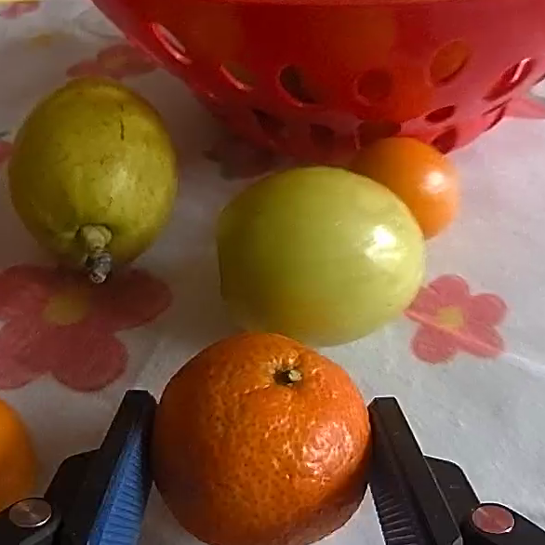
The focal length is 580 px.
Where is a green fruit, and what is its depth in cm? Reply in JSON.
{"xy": [318, 247], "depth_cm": 13.4}
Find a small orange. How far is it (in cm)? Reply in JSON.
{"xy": [261, 432], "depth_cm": 9.5}
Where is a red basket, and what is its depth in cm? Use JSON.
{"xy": [312, 79], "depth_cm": 15.4}
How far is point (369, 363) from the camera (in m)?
0.157
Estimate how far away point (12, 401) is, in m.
0.156
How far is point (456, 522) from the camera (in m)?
0.076
